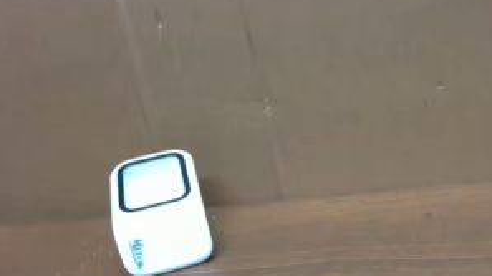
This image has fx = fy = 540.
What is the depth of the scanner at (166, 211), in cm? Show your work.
True span ≈ 8.9 cm
Opposite edges: (112, 225), (202, 202)
Span in the image = √((202 − 112)² + (225 − 202)²) = 93 px
Depth = focal length × true span ÷ span in the image = 540 × 8.9 ÷ 93 = 51.7 cm
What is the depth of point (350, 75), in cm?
58.6
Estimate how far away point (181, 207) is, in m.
0.530
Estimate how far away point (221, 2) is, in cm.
57.3
